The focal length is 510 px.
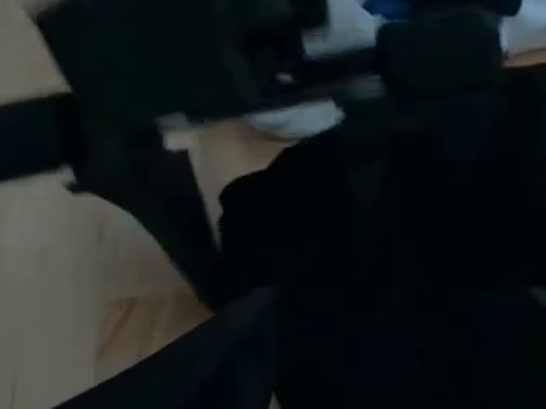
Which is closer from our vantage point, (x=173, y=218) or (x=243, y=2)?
(x=243, y=2)

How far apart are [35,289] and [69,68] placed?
12.3 cm

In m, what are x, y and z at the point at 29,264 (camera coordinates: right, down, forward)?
(-0.108, 0.027, 0.247)

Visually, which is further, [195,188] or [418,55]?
[195,188]

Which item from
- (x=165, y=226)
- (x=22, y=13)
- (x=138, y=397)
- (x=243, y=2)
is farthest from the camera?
(x=22, y=13)

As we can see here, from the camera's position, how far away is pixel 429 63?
156 millimetres

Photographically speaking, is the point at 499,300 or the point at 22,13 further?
the point at 22,13

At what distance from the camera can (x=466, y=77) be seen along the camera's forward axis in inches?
6.07

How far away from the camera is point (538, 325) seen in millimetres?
90

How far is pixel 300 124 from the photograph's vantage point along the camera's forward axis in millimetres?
292

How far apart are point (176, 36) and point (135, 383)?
0.10 m

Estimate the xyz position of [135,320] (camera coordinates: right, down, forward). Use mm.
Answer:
(-57, 50, 228)

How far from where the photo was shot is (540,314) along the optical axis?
89 mm

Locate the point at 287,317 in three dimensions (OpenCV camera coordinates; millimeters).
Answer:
(7, 49, 223)

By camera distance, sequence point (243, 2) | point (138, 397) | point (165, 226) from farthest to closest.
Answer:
point (165, 226) > point (243, 2) > point (138, 397)

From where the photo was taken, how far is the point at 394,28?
15.8 cm

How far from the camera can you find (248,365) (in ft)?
0.28

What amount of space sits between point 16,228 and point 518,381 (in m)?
0.24

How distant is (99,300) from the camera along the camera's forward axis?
23.4 centimetres

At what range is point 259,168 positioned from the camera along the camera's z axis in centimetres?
28.4

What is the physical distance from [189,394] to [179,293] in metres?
0.17

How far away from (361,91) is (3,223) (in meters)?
0.19

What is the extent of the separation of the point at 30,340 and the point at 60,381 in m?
0.02
